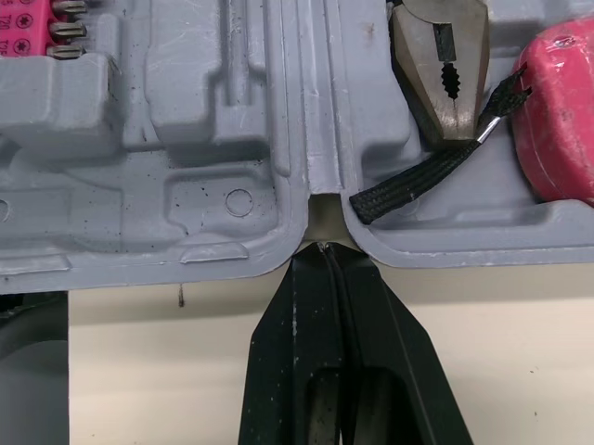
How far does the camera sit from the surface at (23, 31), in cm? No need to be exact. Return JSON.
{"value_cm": 10}
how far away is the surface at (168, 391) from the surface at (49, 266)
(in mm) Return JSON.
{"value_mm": 43}
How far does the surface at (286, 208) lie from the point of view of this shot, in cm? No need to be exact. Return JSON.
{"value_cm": 9}
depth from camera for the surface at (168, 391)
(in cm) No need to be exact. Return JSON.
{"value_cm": 10}
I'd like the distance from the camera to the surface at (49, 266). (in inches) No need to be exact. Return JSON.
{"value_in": 3}
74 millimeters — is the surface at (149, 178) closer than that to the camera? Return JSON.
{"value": false}
